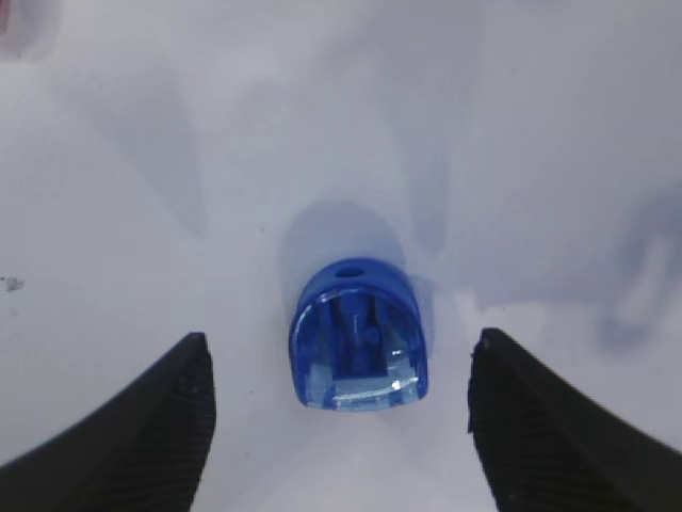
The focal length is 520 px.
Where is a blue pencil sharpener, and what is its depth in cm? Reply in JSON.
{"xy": [357, 339], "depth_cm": 13.6}
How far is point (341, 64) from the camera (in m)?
0.13
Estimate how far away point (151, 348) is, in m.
0.16
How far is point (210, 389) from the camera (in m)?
0.12
